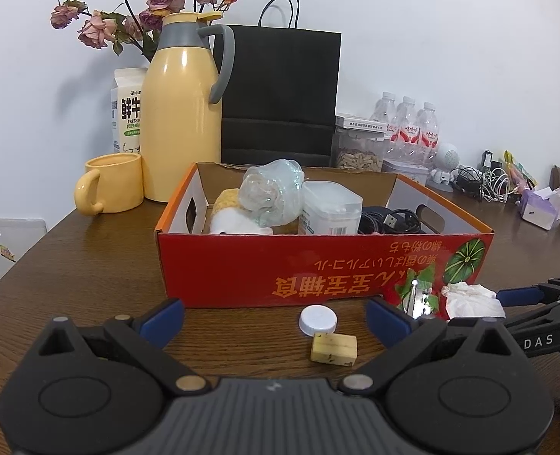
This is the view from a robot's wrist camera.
Estimate the camera's range to the spot at pixel (188, 291). (Unit: centimeters)
=> 21.6 cm
the spot at pixel (108, 163) or the spot at pixel (432, 48) nearer to camera
=> The spot at pixel (108, 163)
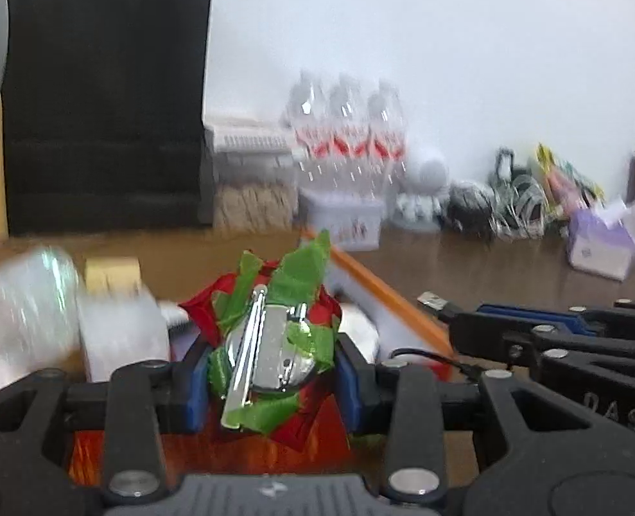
Estimate the camera's range to the spot at pixel (433, 138). (Unit: centimeters)
=> 79.6 cm
the spot at pixel (140, 428) or the spot at pixel (255, 283) nearer to camera
=> The spot at pixel (140, 428)
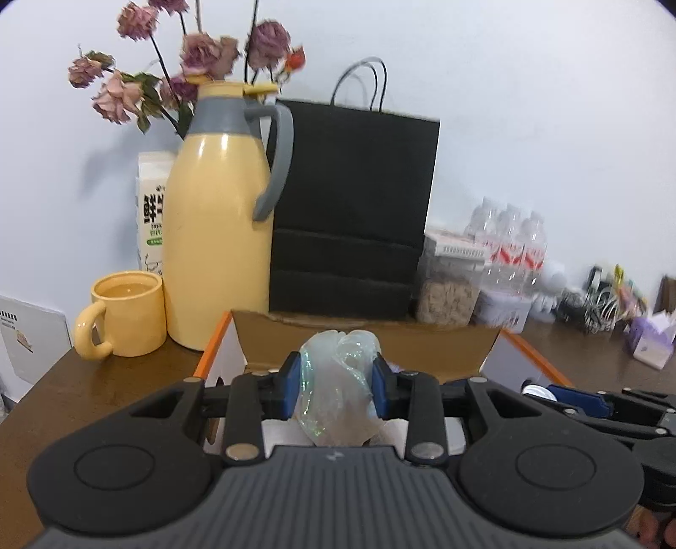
Estimate the camera's range to the spot at pixel (294, 262). (Unit: centimeters)
=> 48.6 cm
the spot at pixel (325, 28) or the spot at pixel (172, 178) nearer to camera
=> The spot at pixel (172, 178)
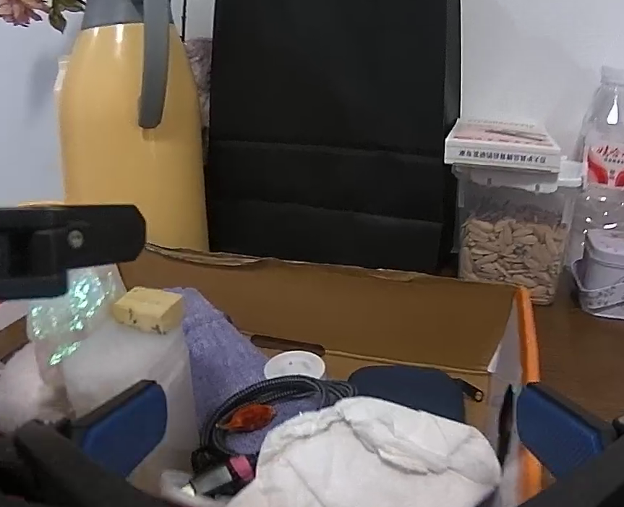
Estimate the camera's range to the spot at pixel (456, 406). (Unit: centimeters)
=> 28.5 cm
the spot at pixel (565, 40) or the spot at pixel (177, 317) nearer to camera
=> The spot at pixel (177, 317)
